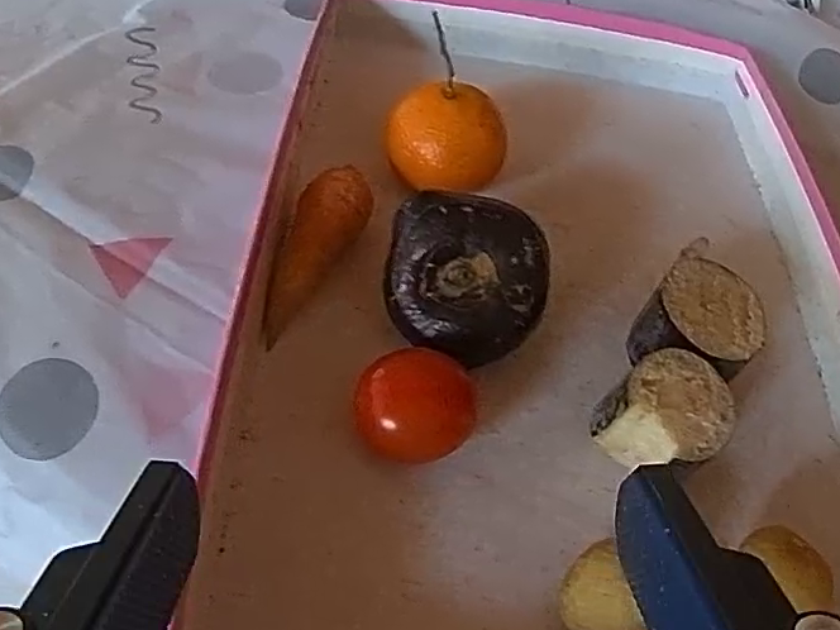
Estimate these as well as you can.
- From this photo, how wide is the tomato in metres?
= 0.030
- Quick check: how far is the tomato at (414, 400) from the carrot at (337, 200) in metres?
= 0.073
